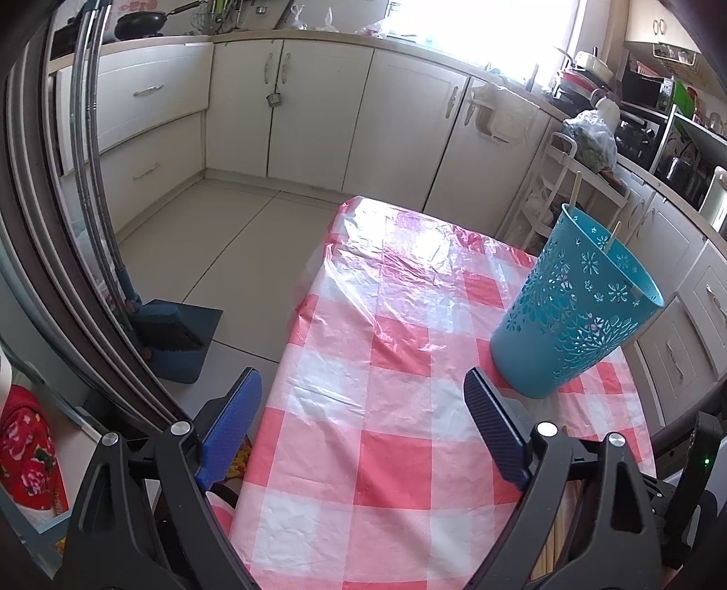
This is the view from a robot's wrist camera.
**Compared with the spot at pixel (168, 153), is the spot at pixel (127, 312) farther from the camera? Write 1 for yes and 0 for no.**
0

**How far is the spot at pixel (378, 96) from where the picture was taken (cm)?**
About 87.4 cm

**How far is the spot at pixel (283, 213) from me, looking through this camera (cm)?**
About 112.9 cm

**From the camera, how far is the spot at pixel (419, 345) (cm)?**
About 25.1 cm

